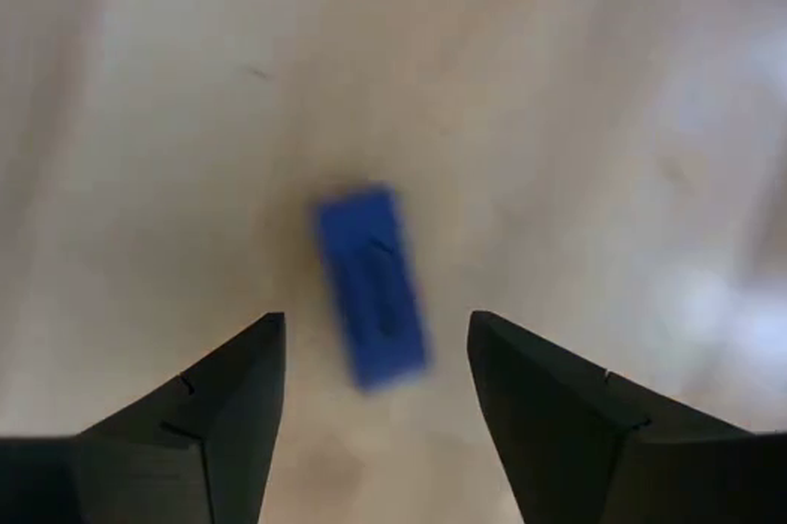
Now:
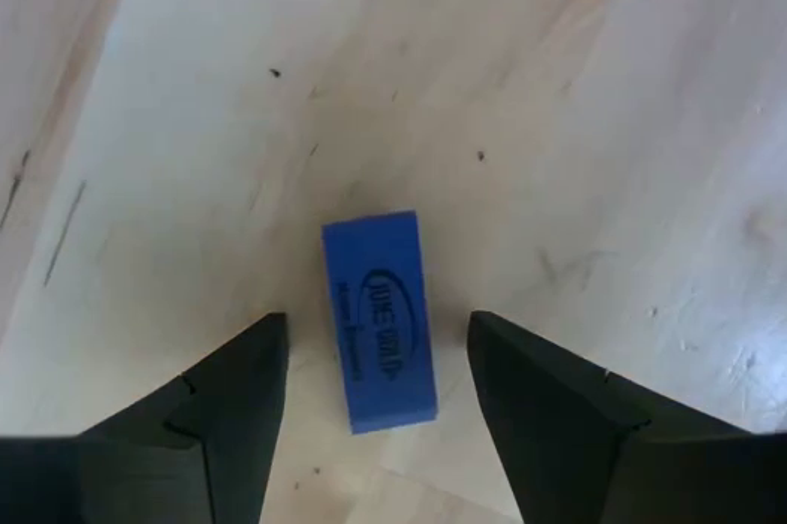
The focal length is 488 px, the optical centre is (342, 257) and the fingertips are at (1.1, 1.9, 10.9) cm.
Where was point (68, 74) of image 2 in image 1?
[56, 84]
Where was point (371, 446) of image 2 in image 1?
[378, 406]
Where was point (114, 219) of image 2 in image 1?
[114, 220]
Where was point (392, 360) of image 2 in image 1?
[389, 320]
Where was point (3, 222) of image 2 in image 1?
[2, 229]
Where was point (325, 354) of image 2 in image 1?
[326, 327]
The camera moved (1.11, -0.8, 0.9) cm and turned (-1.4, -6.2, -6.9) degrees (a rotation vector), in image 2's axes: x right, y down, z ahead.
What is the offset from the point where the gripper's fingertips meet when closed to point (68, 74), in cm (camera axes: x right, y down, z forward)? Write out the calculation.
Same point in image 1: (56, 84)
Lens distortion: small
Without the rotation = (56, 84) rotated by (1.4, 6.2, 6.9) degrees = (143, 51)
Parallax in x = 143 - 68 = 75 px
Pixels from centre = 143 - 342 = -199 px
Depth = (focal length * move right - pixels from centre * move ahead) / parallax = (488 * 1.11 - (-199) * 0.9) / 75 = (541.68 - (-179.1)) / 75 = 720.78 / 75 = 9.6 cm
Right of the camera = (x - centre x) * depth / focal length = (68 - 342) * 9.6 / 488 = -5.4 cm
Down from the camera = (y - centre y) * depth / focal length = (74 - 257) * 9.6 / 488 = -3.6 cm
Offset = (right, down, depth) - fingertips = (-5.4, -3.6, 9.6) - (1.1, 1.9, 10.9) = (-6.5, -5.5, -1.3) cm
Would closing now pinch that exact spot? no
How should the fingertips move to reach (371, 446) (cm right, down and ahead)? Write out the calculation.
Same point in image 1: (378, 406)
Lens distortion: small
Without the rotation = (378, 406) rotated by (1.4, 6.2, 6.9) degrees = (413, 401)
Parallax in y = 401 - 446 = -45 px
Pixels from centre = 401 - 257 = 144 px
Depth = (focal length * move down - pixels from centre * move ahead) / parallax = (488 * (-0.8) - 144 * 0.9) / (-45) = (-390.4 - 129.6) / (-45) = -520 / (-45) = 11.6 cm
Right of the camera = (x - centre x) * depth / focal length = (371 - 342) * 11.6 / 488 = 0.7 cm
Down from the camera = (y - centre y) * depth / focal length = (446 - 257) * 11.6 / 488 = 4.5 cm
Offset = (right, down, depth) - fingertips = (0.7, 4.5, 11.6) - (1.1, 1.9, 10.9) = (-0.4, 2.6, 0.7) cm
Would closing now pinch that exact spot? no
